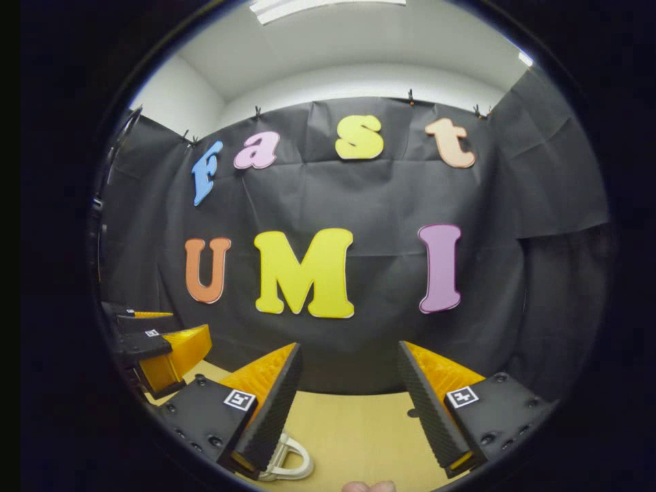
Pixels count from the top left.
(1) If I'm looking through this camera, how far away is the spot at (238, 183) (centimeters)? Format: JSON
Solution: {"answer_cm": 83.2}
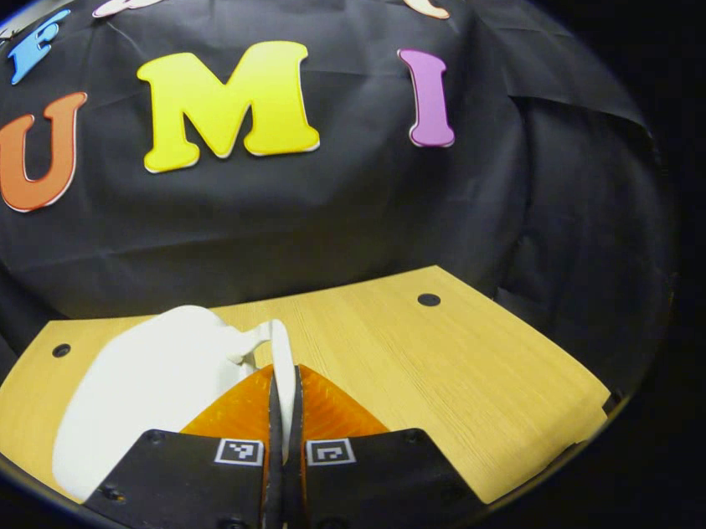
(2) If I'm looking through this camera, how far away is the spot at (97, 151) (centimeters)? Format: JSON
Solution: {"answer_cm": 28.2}
